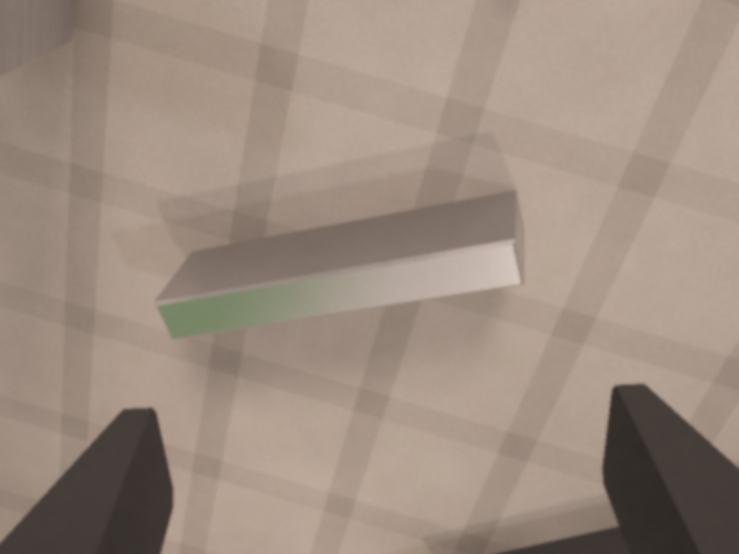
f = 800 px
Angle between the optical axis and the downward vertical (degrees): 31
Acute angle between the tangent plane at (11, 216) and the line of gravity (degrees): 90
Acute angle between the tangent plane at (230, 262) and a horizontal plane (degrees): 90
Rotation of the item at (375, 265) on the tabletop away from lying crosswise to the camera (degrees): 16
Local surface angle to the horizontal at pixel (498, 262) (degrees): 0
